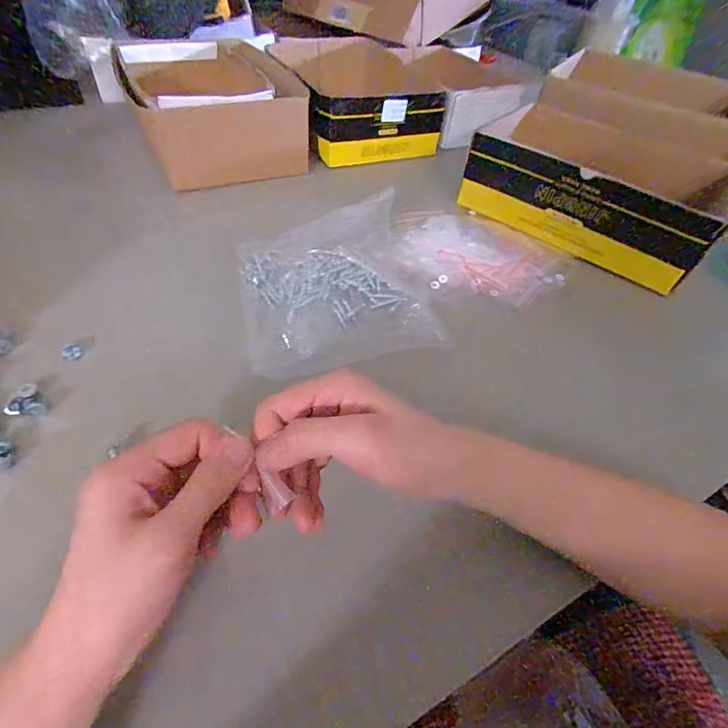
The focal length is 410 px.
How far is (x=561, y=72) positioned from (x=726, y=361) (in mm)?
618

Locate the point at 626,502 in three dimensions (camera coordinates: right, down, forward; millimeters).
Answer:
(204, 107, 321)

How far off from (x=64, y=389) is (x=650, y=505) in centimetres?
48.2

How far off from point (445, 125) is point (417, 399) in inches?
21.43

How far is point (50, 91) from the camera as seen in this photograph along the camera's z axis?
0.728m

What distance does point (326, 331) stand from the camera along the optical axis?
1.396 ft

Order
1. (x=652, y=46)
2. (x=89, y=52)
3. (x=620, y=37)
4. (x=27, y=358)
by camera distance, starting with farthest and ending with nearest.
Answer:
(x=652, y=46) → (x=620, y=37) → (x=89, y=52) → (x=27, y=358)

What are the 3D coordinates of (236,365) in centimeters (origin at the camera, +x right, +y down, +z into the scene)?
(-12.3, 0.2, 40.1)

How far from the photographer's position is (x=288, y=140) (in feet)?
2.023

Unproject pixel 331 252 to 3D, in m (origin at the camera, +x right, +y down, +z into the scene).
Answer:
(-0.040, -0.134, 0.497)

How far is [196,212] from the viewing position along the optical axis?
619mm

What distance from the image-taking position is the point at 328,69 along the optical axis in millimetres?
803

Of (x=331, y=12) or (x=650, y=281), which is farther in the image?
(x=331, y=12)

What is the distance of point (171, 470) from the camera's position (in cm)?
21.3

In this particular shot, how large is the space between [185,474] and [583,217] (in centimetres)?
53.3

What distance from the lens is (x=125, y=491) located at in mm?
199

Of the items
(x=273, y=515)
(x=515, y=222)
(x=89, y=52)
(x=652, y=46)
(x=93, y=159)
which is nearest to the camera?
(x=273, y=515)

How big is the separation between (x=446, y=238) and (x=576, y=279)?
177 mm

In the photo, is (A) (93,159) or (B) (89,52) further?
(A) (93,159)

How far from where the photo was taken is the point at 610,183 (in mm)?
487

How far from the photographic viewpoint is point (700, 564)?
276 millimetres

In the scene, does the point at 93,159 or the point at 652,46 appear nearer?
the point at 93,159

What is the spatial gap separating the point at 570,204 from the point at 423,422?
1.148 feet
